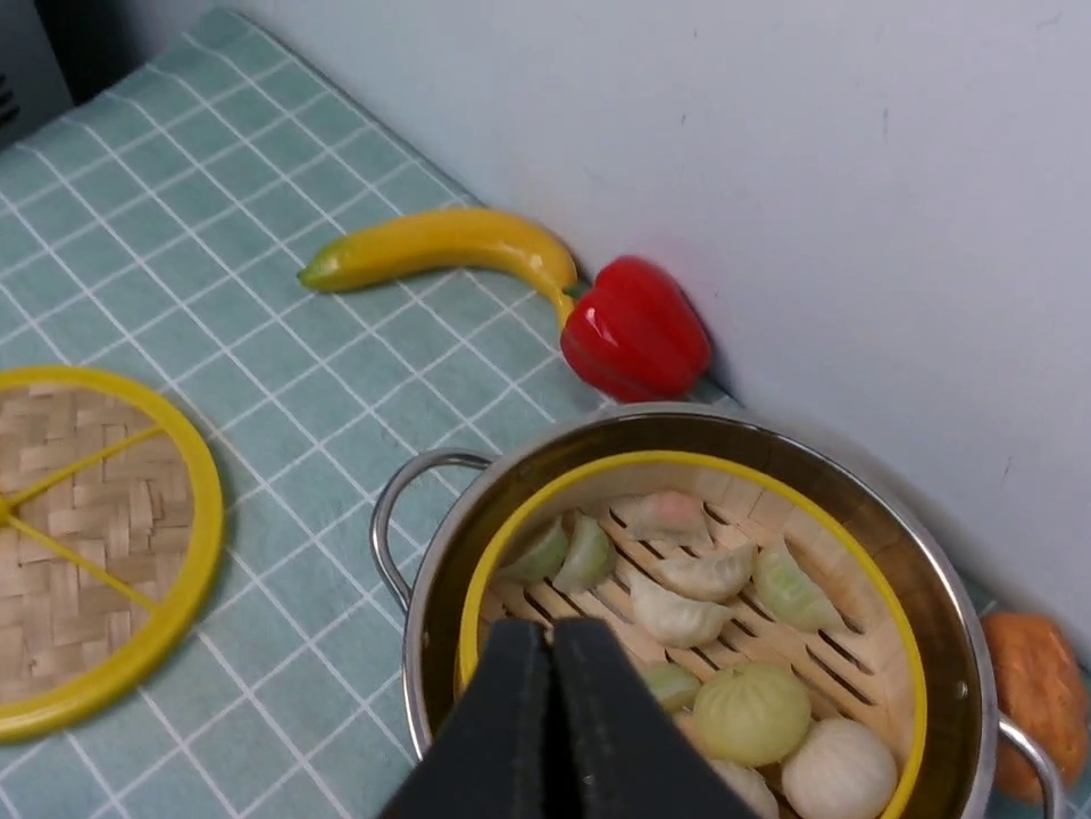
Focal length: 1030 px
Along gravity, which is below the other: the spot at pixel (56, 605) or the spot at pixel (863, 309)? It's the spot at pixel (56, 605).
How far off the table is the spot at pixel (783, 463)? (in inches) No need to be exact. Its height is 3 inches.
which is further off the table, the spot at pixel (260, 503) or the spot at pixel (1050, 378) It's the spot at pixel (1050, 378).
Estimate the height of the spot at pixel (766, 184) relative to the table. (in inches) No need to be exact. It's 6 inches up.
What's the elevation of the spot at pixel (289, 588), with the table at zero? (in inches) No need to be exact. It's 0 inches up.
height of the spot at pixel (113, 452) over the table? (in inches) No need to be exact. Its height is 1 inch.
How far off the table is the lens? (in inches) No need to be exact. It's 21 inches up.
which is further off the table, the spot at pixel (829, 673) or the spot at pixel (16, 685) The spot at pixel (829, 673) is higher.
